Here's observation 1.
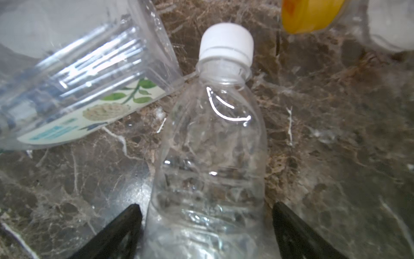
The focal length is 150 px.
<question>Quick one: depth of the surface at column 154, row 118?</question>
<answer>~11.1 cm</answer>
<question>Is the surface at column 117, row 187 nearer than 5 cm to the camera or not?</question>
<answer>no</answer>
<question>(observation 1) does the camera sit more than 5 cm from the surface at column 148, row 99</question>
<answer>yes</answer>
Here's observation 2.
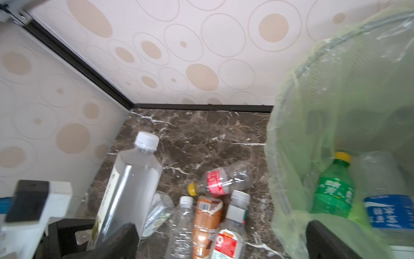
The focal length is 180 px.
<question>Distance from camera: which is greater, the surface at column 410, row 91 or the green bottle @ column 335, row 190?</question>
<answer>the green bottle @ column 335, row 190</answer>
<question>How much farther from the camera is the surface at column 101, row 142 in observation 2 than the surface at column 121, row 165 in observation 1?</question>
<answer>64.8 cm</answer>
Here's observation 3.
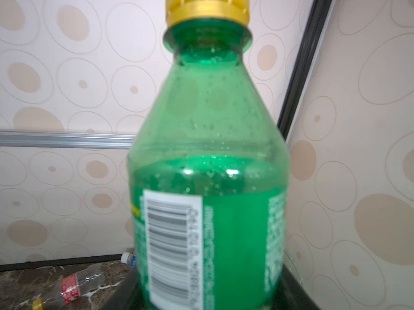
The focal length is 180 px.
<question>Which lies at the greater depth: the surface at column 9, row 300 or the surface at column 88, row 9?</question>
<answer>the surface at column 9, row 300</answer>
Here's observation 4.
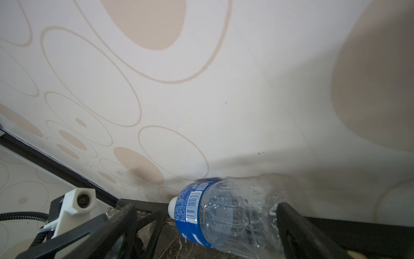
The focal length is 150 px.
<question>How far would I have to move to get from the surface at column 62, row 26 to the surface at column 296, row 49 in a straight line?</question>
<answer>~16.4 cm</answer>
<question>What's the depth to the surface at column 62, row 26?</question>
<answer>~11.1 cm</answer>
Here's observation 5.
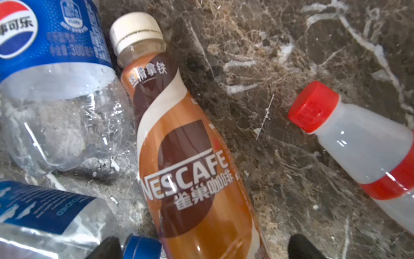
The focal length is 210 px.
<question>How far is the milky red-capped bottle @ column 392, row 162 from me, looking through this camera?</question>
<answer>~12.4 cm</answer>
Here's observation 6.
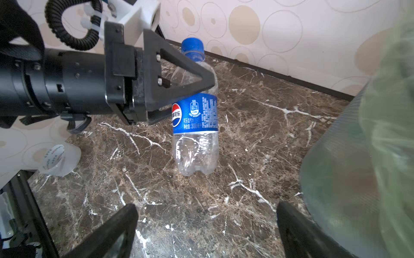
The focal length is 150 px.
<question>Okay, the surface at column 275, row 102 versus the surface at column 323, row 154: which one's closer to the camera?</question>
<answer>the surface at column 323, row 154</answer>
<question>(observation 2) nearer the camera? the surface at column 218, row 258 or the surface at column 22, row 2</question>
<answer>the surface at column 218, row 258</answer>
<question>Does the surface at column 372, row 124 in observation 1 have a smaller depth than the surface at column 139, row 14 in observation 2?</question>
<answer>yes</answer>
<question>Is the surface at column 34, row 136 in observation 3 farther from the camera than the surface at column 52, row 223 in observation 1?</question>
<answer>yes</answer>
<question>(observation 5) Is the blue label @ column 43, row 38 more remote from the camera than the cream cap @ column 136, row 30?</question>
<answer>no</answer>
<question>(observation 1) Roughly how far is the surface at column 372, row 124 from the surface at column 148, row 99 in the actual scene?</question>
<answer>~14.8 cm</answer>
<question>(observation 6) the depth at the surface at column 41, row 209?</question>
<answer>~42.4 cm</answer>
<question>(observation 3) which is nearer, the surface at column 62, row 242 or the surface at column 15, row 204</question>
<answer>the surface at column 15, row 204</answer>
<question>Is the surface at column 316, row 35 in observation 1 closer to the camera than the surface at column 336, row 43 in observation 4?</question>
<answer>no</answer>
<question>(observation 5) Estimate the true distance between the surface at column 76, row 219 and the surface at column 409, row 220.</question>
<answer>~20.3 cm</answer>
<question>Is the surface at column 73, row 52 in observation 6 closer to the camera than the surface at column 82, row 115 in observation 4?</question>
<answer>yes</answer>
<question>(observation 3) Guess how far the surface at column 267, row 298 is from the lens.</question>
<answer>~6.2 cm</answer>
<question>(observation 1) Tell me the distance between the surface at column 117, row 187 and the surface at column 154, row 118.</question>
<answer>~5.9 cm</answer>
